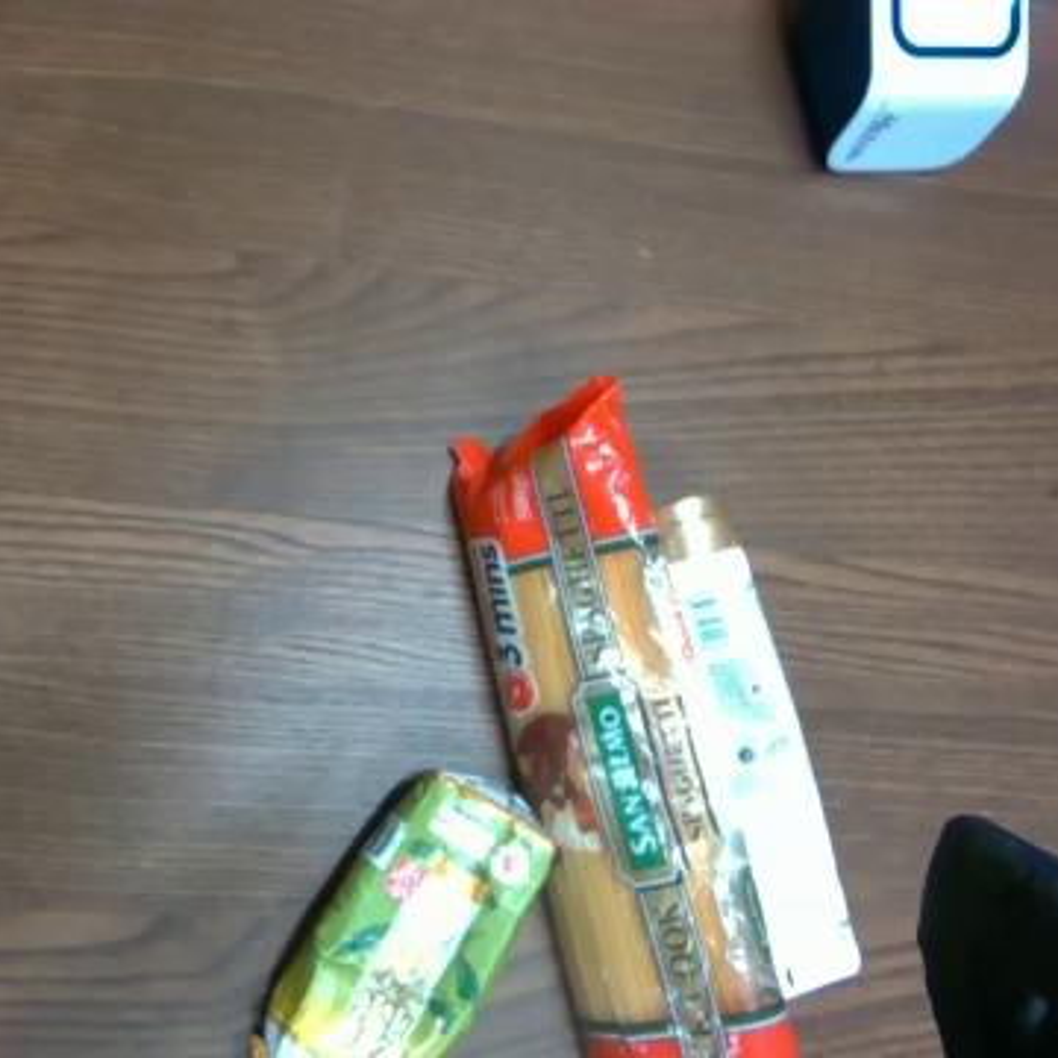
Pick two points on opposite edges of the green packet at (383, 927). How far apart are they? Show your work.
Real size: about 7.2 cm
Edges: (320, 894), (492, 984)
Size in the image = sqrt((492 - 320)^2 + (984 - 894)^2) = 194 px
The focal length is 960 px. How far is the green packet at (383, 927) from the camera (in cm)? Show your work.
Depth = focal length * real size / size in the image = 960 * 7.2 / 194 = 35.6 cm
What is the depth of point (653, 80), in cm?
50.3
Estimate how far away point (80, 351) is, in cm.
41.6
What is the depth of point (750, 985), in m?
0.345
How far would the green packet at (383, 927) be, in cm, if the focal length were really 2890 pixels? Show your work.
Depth = focal length * real size / size in the image = 2890 * 7.2 / 194 = 107.3 cm
